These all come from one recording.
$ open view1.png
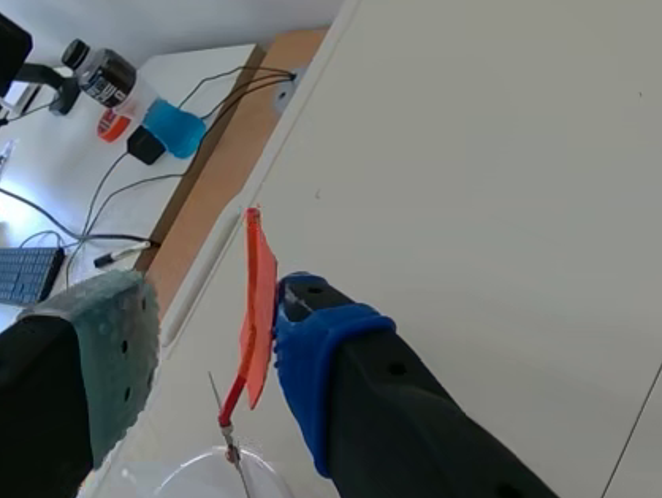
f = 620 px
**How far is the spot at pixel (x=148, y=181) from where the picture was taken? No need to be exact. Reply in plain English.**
About 39 inches from the camera.

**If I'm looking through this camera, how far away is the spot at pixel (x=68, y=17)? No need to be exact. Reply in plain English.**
About 51 inches from the camera.

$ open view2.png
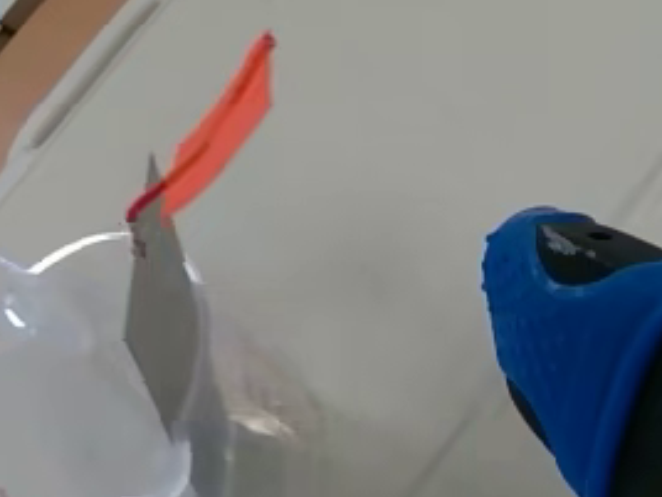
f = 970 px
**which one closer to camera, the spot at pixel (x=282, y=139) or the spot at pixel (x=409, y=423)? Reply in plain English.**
The spot at pixel (x=409, y=423) is closer.

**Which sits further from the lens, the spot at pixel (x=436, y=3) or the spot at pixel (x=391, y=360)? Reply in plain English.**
The spot at pixel (x=436, y=3) sits farther back.

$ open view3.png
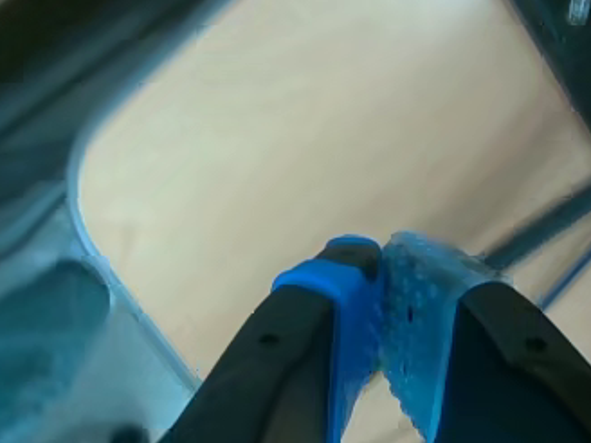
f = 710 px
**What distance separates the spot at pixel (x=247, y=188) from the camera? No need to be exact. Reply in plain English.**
I'd say 14 inches.

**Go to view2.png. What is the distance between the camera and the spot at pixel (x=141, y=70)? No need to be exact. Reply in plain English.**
Its depth is about 18 inches.

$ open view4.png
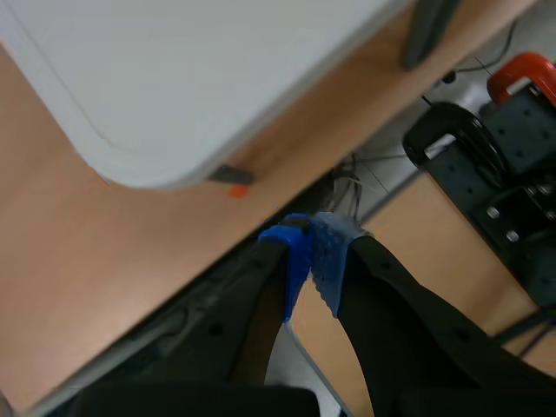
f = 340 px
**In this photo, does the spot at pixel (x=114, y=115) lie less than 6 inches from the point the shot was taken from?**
no

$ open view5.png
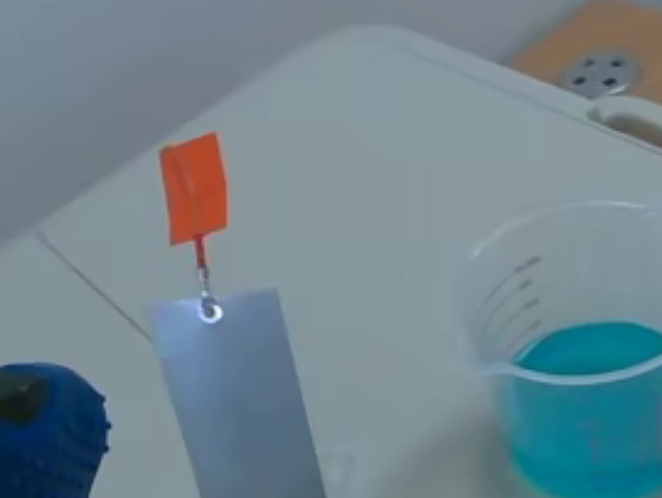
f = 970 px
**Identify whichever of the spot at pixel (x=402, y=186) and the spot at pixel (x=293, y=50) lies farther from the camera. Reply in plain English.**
The spot at pixel (x=293, y=50) is more distant.

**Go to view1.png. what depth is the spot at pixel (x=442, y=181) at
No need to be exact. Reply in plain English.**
12 inches, roughly.

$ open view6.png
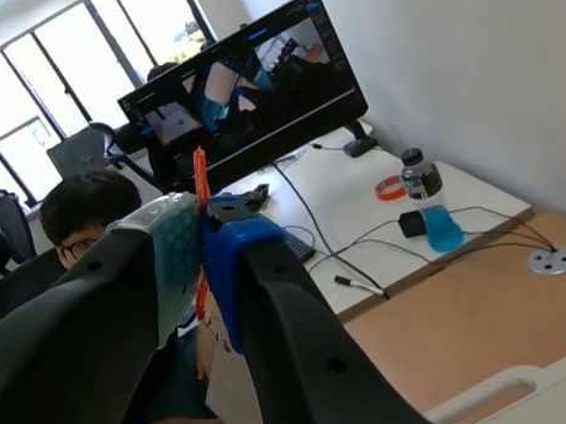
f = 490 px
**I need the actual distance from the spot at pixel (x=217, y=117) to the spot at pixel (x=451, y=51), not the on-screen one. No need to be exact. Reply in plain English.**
It's about 25 inches.

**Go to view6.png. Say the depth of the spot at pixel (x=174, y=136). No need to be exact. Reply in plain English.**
That's 53 inches.

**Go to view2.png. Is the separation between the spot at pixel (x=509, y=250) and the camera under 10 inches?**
yes

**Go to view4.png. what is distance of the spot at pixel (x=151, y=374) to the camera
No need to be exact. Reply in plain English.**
Maybe 2 inches.

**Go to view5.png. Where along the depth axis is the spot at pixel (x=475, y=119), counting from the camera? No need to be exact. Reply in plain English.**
Close to 23 inches.

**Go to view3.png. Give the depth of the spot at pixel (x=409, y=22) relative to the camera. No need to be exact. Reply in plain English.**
Maybe 13 inches.

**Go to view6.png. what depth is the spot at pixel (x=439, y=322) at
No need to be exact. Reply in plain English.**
Estimated at 35 inches.

